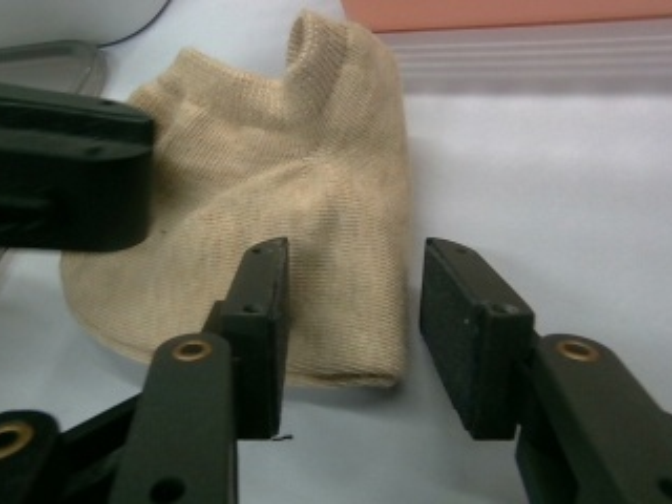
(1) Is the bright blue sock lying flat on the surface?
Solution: The sock is beige, not blue.
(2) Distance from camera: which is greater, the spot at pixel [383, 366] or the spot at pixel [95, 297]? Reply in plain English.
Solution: Comparing the spot at pixel [383, 366] with the spot at pixel [95, 297], the object at greater depth is the spot at pixel [95, 297].
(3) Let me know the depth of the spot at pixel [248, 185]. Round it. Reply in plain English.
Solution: The z-distance from the camera to the spot at pixel [248, 185] is 10 cm.
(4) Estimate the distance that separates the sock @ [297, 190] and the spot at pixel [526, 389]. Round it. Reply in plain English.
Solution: A straight line from the sock @ [297, 190] to the spot at pixel [526, 389] would be 6 cm long.
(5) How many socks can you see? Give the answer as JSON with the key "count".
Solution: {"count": 1}
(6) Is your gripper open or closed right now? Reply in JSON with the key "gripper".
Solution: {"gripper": "open"}
